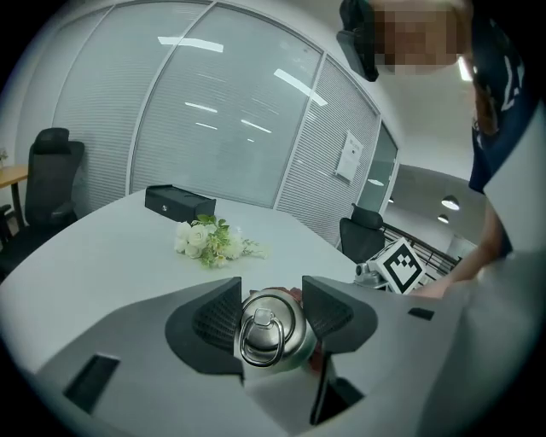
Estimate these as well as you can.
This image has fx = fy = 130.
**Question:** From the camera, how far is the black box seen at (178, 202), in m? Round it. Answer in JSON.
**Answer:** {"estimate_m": 0.36}

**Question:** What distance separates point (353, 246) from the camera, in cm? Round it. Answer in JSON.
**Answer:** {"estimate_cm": 81}

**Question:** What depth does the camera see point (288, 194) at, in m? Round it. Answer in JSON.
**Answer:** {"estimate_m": 1.08}

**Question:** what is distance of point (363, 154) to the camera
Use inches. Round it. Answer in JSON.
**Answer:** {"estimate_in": 50}

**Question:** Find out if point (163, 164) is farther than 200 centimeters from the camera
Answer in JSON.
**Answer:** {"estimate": false}

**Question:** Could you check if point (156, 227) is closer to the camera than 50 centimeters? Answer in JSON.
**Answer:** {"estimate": true}

